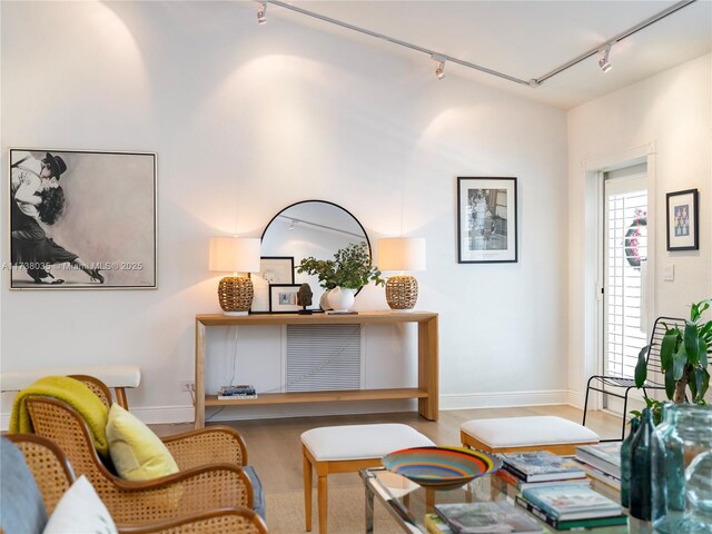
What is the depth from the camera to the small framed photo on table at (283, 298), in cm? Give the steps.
Opposite edges: (269, 307), (301, 307)
Actual span parallel to the image plane ~ 24.7 cm
Apparent span = 301 - 269 = 32 px
Focal length ~ 720 px
Depth = focal length * actual span / apparent span = 720 * 24.7 / 32 = 555.8 cm
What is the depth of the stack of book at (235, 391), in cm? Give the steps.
Opposite edges: (218, 393), (256, 392)
Actual span parallel to the image plane ~ 28.5 cm
Apparent span = sqrt((256 - 218)**2 + (393 - 392)**2) = 38 px
Depth = focal length * actual span / apparent span = 720 * 28.5 / 38 = 540.0 cm
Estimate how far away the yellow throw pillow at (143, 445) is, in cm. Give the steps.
Opposite edges: (111, 406), (178, 472)
Actual span parallel to the image plane ~ 30.2 cm
Apparent span = sqrt((178 - 111)**2 + (472 - 406)**2) = 94 px
Depth = focal length * actual span / apparent span = 720 * 30.2 / 94 = 231.3 cm
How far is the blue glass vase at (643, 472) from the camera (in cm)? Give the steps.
Opposite edges: (643, 409), (640, 520)
Actual span parallel to the image plane ~ 31.7 cm
Apparent span = sqrt((643 - 640)**2 + (520 - 409)**2) = 111 px
Depth = focal length * actual span / apparent span = 720 * 31.7 / 111 = 205.6 cm
